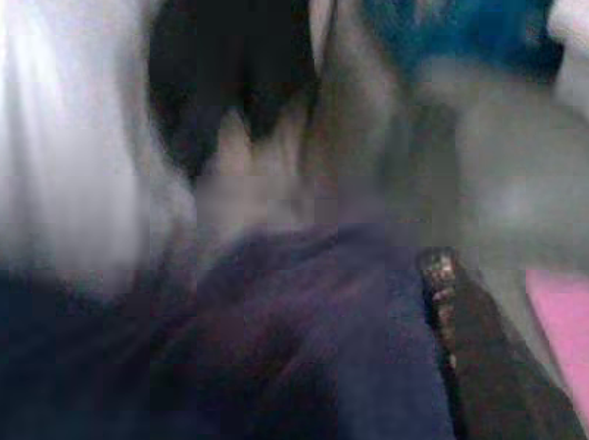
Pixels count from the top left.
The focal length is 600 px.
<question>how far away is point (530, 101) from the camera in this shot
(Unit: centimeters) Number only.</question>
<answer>93.0</answer>
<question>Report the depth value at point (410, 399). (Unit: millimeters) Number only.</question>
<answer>64</answer>
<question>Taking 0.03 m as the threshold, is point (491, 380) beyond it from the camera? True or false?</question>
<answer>True</answer>
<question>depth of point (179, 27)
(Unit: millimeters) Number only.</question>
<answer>894</answer>
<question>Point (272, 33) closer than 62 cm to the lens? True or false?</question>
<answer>False</answer>
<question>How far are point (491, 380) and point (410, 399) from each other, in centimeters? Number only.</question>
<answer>0.9</answer>
